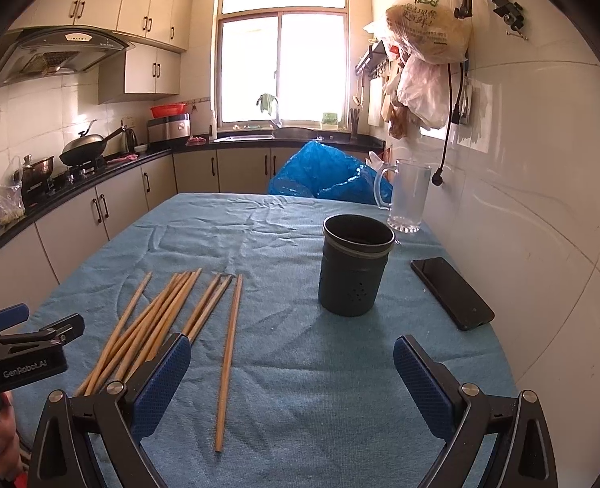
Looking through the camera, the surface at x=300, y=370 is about 21.2 centimetres away.
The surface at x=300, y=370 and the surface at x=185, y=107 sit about 230.8 centimetres from each other.
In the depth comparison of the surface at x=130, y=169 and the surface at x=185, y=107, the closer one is the surface at x=130, y=169.
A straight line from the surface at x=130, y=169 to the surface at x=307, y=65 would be 159.0 centimetres long.
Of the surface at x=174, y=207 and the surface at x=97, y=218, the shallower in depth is the surface at x=174, y=207.
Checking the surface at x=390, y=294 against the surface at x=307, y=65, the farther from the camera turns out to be the surface at x=307, y=65.
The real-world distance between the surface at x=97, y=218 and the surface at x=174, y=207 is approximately 72.9 centimetres.
